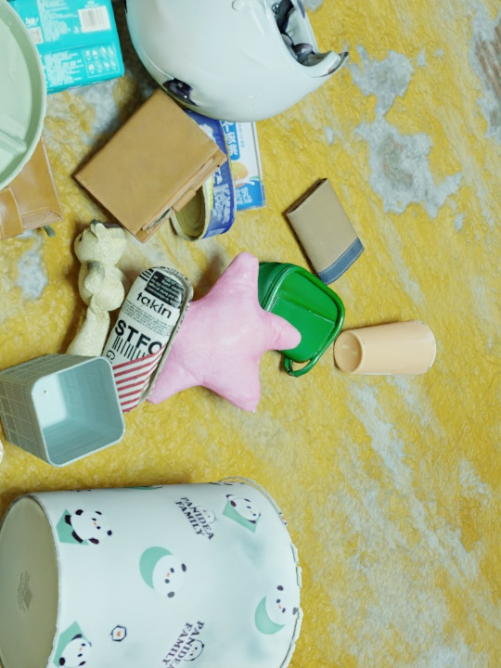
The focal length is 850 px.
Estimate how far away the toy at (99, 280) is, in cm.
90.8
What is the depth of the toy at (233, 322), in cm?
97.5
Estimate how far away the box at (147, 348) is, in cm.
92.6
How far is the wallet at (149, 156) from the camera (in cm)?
90.2
